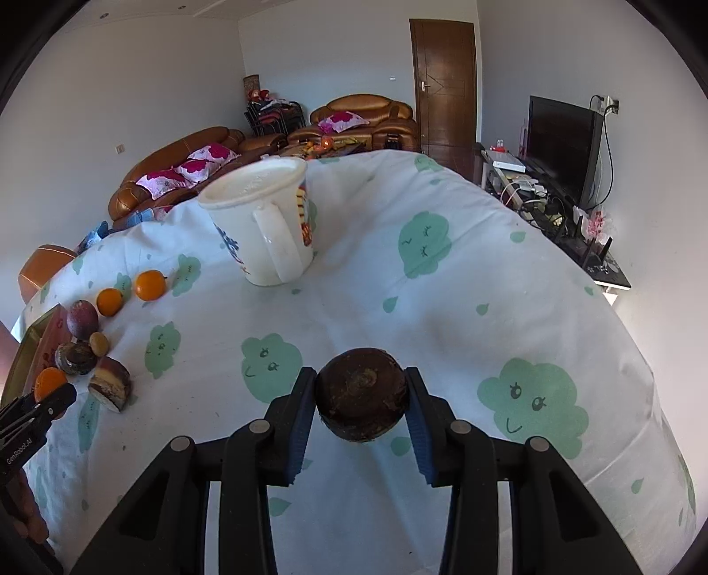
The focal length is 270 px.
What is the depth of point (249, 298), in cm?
23.7
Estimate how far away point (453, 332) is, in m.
0.16
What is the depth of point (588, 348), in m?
0.10
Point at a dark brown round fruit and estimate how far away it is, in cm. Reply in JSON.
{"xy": [360, 393], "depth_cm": 10.1}
